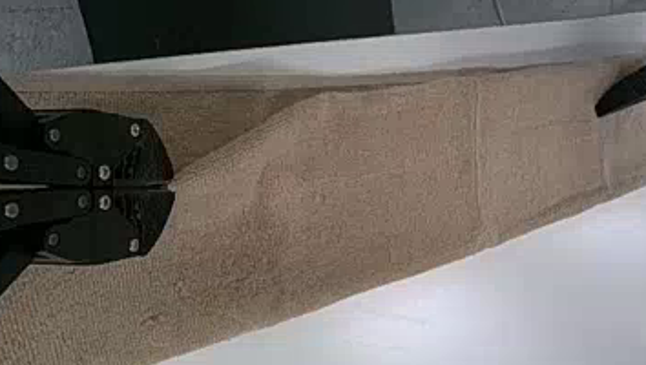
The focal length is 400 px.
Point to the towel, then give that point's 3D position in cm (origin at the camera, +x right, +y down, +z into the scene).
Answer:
(371, 177), at (3.5, -0.3, 29.6)

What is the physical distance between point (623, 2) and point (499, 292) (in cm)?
209.0

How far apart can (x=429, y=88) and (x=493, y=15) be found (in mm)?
1398

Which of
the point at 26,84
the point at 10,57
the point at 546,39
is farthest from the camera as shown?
the point at 10,57

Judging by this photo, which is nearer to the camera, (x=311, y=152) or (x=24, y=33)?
(x=311, y=152)

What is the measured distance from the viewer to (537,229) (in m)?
0.404

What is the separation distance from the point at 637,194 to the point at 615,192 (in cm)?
6.4

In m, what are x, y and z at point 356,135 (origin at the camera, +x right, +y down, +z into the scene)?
(0.024, -0.033, 0.286)

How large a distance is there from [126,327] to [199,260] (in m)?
0.054

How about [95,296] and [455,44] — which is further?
[455,44]

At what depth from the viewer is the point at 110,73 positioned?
216 millimetres

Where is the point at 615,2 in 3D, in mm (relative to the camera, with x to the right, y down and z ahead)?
(1311, -806, 1821)

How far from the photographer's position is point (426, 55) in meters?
0.320

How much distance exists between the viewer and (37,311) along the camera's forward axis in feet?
0.636

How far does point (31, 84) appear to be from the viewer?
196 mm

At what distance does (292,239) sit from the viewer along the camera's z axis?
10.58 inches

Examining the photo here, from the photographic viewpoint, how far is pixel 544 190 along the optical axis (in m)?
0.399

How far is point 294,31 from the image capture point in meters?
0.767
